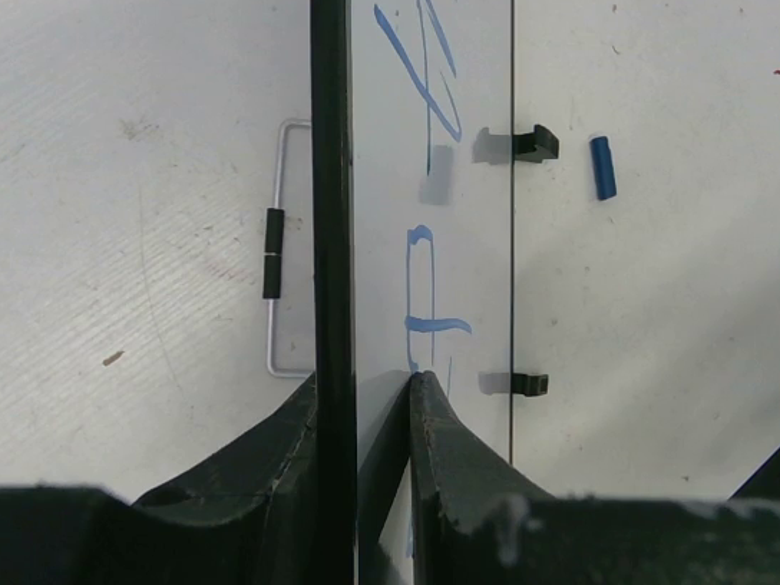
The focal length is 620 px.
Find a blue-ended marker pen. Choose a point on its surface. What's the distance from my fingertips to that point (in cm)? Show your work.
Where the fingertips would meet: pixel (375, 381), depth ≈ 14.9 cm
Blue-ended marker pen: pixel (600, 151), depth ≈ 41.3 cm
Ahead = object depth - fingertip depth = 41.3 - 14.9 = 26.4 cm
Right of the fingertips ≈ 14.1 cm
Down from the fingertips ≈ -12.3 cm
Total distance = √(ahead² + right² + down²) = √(26.4² + 14.1² + (-12.3)²) = 32.4 cm
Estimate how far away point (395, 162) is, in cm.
14.1
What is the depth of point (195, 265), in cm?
35.7
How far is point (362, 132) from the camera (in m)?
0.114
